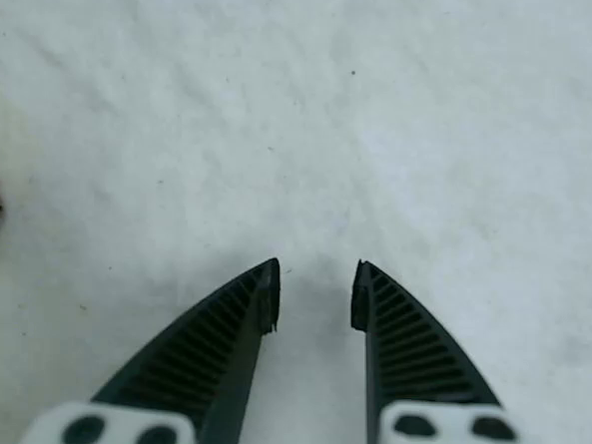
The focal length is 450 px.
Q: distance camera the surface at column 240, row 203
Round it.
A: 0.15 metres.
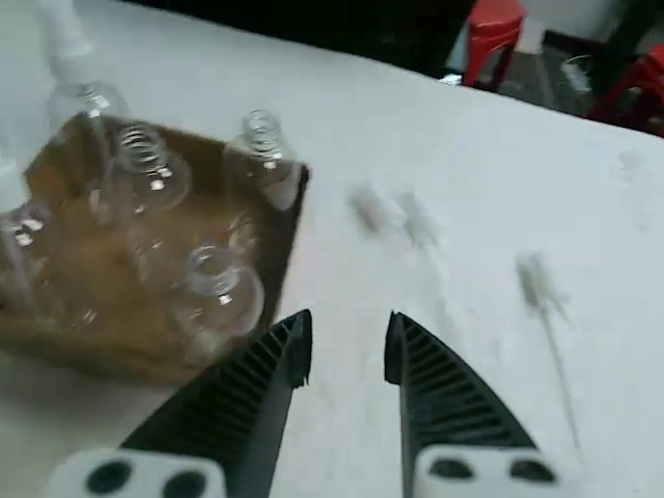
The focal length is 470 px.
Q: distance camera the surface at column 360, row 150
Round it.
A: 0.39 metres.
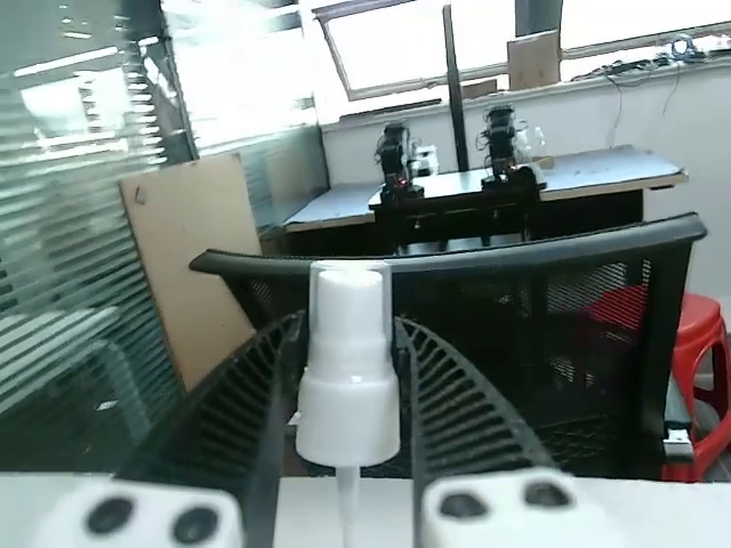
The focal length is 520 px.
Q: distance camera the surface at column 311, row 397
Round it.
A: 0.13 metres.
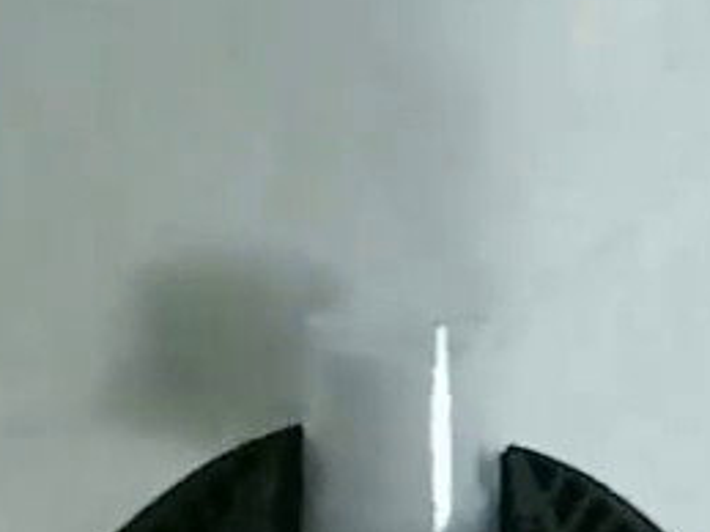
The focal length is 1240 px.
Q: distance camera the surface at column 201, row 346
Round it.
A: 0.14 metres.
